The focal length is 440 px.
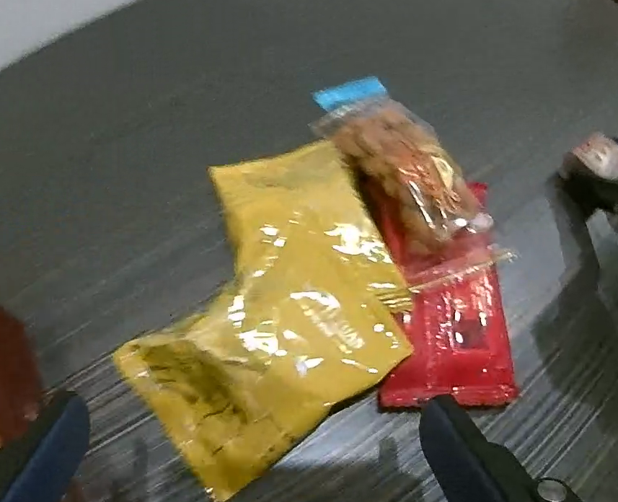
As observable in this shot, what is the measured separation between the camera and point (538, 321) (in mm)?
182

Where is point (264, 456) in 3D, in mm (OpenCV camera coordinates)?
(-14, 71, 142)

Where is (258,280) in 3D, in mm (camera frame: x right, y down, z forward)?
(-17, 10, 151)

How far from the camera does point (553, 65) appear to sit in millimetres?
276

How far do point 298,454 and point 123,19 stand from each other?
0.327m

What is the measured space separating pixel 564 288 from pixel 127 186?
0.224 metres

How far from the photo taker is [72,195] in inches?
8.25

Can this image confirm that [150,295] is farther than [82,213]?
No

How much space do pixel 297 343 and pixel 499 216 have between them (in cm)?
12.6

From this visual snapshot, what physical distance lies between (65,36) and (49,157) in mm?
143

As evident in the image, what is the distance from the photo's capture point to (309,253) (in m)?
0.160

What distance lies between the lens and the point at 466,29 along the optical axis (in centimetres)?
28.9

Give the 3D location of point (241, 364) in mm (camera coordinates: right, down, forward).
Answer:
(-22, 37, 141)

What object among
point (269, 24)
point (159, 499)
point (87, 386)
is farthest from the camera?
point (269, 24)

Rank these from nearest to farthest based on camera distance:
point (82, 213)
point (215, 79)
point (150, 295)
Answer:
1. point (150, 295)
2. point (82, 213)
3. point (215, 79)

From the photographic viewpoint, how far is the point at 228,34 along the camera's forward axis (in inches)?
10.88

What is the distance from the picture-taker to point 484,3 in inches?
12.33

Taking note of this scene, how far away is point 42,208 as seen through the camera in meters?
0.206

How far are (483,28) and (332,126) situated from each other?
20.2cm

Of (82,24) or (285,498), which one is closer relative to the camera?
(285,498)

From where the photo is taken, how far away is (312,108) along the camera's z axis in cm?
23.9

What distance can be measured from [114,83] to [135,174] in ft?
0.285

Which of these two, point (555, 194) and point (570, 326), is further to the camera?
point (555, 194)
